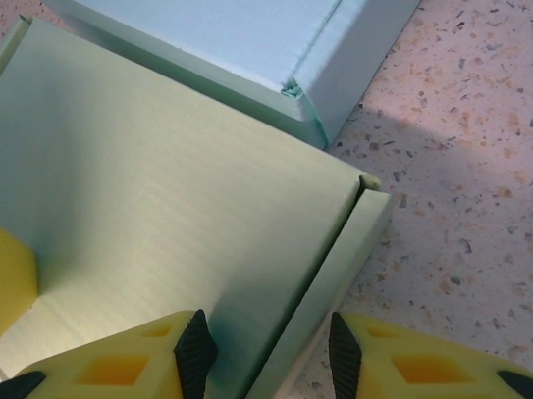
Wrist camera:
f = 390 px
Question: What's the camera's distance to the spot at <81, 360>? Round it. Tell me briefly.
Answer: Its depth is about 7cm.

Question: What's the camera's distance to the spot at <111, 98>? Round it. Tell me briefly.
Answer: Its depth is about 12cm.

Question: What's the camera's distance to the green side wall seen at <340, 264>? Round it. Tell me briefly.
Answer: Its depth is about 9cm.

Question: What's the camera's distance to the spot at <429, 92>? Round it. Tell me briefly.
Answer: Its depth is about 13cm.

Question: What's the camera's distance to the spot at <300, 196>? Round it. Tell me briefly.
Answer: Its depth is about 9cm.

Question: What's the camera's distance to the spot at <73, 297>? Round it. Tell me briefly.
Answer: Its depth is about 11cm.

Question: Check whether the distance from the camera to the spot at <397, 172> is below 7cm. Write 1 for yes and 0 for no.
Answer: 0

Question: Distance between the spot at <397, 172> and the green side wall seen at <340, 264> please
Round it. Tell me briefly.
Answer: The distance is about 5cm.

